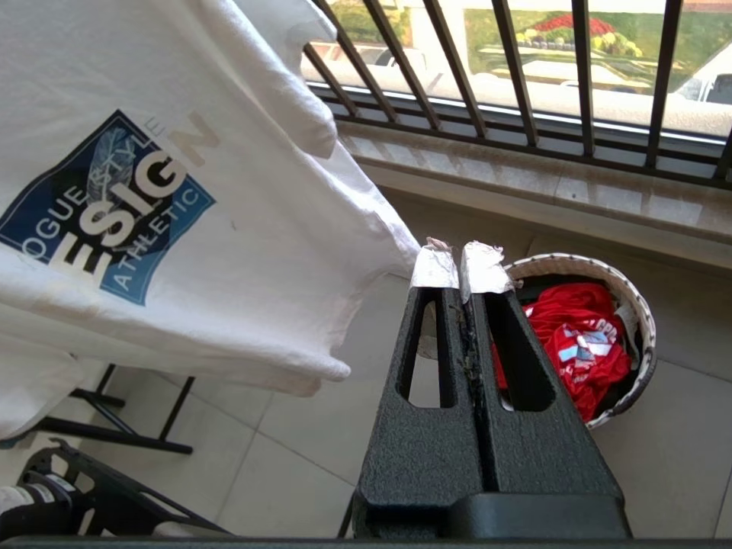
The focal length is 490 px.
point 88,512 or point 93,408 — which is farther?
point 93,408

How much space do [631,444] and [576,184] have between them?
602 millimetres

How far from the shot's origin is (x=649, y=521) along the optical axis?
1000 millimetres

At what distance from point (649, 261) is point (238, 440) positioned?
1259mm

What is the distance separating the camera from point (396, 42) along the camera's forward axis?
1.012 meters

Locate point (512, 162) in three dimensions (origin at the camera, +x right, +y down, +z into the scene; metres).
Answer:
(0.349, -0.266, 1.143)

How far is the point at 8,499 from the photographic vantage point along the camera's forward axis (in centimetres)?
54.7

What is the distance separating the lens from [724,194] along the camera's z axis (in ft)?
2.976

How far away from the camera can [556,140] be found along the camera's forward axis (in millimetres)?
1054

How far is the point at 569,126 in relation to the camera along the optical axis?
104.6 cm

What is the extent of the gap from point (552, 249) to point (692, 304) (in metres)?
0.363

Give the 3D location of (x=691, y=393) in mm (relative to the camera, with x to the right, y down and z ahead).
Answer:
(732, 269, 1037)

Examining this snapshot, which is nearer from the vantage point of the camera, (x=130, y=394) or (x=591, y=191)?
(x=591, y=191)

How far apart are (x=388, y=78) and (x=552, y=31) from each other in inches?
17.64

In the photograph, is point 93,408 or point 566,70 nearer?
point 566,70

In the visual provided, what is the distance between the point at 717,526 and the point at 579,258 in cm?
63.1

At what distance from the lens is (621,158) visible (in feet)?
3.195

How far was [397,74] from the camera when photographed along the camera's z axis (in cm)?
121.1

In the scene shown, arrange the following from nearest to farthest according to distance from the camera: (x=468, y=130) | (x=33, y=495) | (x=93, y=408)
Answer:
(x=33, y=495) → (x=468, y=130) → (x=93, y=408)

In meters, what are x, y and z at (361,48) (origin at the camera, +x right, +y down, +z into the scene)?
(-0.008, -0.533, 1.167)

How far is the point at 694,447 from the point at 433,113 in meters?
0.962

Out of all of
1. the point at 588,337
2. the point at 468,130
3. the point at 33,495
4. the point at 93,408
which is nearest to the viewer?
the point at 33,495

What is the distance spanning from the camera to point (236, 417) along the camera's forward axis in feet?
5.070
